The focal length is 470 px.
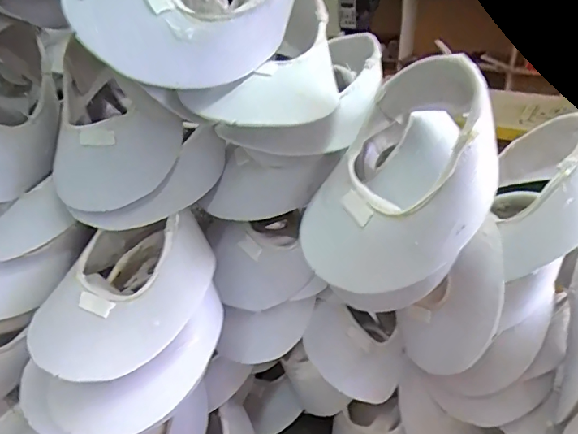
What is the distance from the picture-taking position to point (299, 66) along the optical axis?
319 millimetres

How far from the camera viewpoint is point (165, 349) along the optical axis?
1.043ft

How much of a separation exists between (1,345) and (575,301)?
461mm

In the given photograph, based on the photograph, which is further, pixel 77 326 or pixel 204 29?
pixel 77 326

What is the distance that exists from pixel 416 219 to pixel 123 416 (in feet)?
0.745

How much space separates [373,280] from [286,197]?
0.327 ft

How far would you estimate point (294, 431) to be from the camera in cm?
49.6

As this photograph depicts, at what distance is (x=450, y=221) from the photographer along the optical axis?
0.272 meters

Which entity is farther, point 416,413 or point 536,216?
point 416,413

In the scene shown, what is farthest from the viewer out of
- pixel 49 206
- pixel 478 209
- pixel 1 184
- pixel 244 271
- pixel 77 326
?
pixel 1 184

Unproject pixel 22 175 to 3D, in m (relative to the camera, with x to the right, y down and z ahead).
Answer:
(-0.261, -0.041, 0.461)

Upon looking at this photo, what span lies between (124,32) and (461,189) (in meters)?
0.329

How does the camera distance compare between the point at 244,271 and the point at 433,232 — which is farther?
the point at 244,271

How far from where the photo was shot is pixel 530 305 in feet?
1.186

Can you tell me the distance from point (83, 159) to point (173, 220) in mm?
90

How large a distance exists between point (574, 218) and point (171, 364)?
29.3 cm

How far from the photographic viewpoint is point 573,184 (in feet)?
1.055

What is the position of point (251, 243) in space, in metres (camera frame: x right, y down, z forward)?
(-0.032, 0.022, 0.402)

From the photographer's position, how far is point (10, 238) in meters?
0.354

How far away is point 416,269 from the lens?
284mm

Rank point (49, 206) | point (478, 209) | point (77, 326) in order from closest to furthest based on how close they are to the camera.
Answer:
point (478, 209), point (77, 326), point (49, 206)

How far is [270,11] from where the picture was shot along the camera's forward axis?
0.306 metres

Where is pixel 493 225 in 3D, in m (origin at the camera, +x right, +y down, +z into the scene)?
(0.151, 0.006, 0.348)
